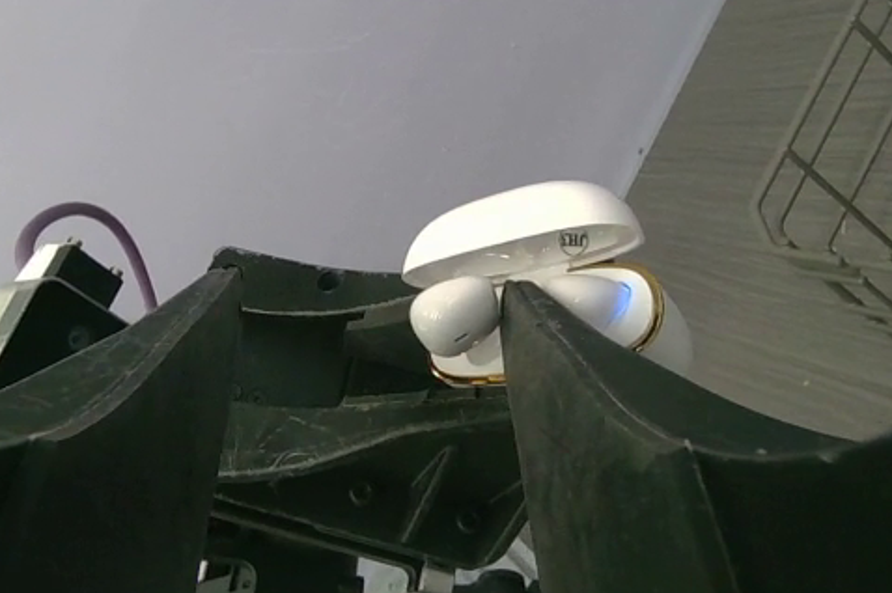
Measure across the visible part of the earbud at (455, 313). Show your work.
Actual size ≈ 1.4 cm
Endpoints: (445, 283), (467, 350)
Size in pixels = √((467 - 445)² + (350 - 283)²) = 71 px
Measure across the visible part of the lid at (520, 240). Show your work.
Actual size ≈ 1.6 cm
Endpoints: (512, 190), (525, 271)
Size in pixels = √((525 - 512)² + (271 - 190)²) = 82 px
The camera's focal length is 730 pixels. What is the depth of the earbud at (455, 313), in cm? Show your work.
Depth = focal length · actual size / size in pixels = 730 · 1.4 / 71 = 14.4 cm
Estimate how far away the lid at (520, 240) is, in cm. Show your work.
Depth = focal length · actual size / size in pixels = 730 · 1.6 / 82 = 14.2 cm
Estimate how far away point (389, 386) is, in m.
0.213
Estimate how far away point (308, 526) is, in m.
0.195
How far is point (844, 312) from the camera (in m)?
0.486
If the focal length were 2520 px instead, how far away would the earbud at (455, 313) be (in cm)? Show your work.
Depth = focal length · actual size / size in pixels = 2520 · 1.4 / 71 = 49.7 cm
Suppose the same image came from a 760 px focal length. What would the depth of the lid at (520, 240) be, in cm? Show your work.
Depth = focal length · actual size / size in pixels = 760 · 1.6 / 82 = 14.8 cm
